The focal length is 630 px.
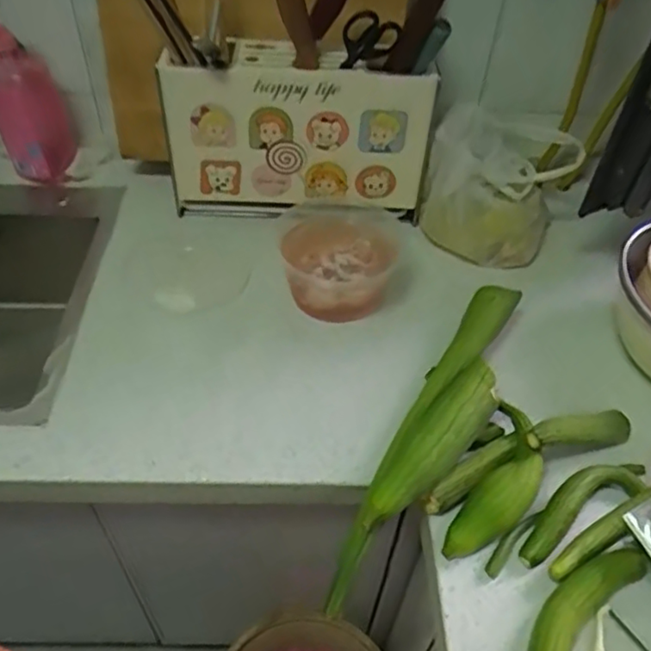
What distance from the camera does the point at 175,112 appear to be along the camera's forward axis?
0.83m

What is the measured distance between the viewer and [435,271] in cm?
85.7

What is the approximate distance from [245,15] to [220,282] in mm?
353

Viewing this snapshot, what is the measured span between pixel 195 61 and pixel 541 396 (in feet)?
1.96

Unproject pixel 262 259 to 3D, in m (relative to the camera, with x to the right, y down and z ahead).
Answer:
(-0.085, -0.089, 0.844)

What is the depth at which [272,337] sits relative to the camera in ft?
2.65

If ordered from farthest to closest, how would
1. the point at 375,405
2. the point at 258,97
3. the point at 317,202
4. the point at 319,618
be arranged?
the point at 319,618 > the point at 317,202 > the point at 258,97 > the point at 375,405

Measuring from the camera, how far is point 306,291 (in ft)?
2.55

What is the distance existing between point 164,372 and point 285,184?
32.0 cm

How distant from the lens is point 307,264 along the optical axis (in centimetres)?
80.0

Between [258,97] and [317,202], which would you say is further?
[317,202]

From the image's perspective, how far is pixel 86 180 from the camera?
988mm

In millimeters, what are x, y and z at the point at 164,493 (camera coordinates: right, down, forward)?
(-171, 178, 665)

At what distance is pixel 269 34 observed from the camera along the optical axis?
89.5 cm

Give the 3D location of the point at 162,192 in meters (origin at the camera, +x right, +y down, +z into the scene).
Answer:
(-0.253, -0.206, 0.971)

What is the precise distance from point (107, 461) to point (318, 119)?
0.49m

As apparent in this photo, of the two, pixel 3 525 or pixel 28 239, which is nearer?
pixel 3 525

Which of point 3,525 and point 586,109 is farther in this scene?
point 586,109

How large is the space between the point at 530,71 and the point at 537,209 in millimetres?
224

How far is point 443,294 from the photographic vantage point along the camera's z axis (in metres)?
0.83

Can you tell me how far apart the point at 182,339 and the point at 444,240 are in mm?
387

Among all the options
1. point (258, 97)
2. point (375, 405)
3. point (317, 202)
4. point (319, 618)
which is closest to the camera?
point (375, 405)

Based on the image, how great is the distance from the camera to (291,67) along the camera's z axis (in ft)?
2.62
